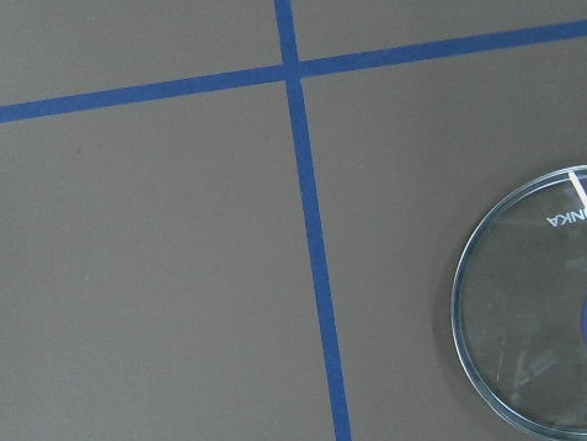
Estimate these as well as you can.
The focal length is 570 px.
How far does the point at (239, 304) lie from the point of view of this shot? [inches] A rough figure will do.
about 14 in
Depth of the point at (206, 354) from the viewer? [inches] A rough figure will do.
about 14 in
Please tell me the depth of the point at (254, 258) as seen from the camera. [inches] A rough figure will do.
about 14 in
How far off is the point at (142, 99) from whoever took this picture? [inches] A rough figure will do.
about 14 in
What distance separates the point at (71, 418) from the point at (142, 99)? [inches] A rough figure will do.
about 8 in
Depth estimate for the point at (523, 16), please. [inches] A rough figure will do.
about 14 in
